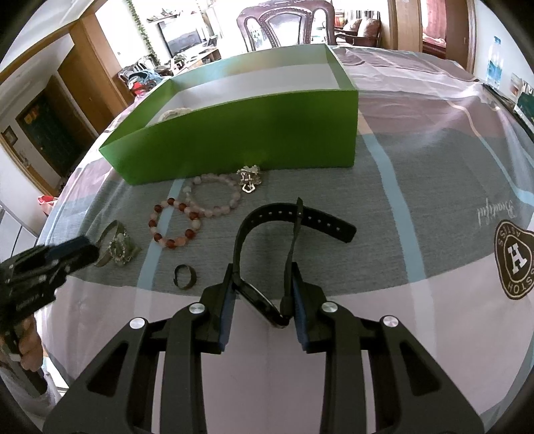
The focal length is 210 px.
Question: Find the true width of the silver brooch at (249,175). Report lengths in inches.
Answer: 0.7 in.

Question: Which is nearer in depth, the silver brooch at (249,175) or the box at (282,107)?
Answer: The box.

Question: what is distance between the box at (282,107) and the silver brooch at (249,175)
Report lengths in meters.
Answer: 0.065 m.

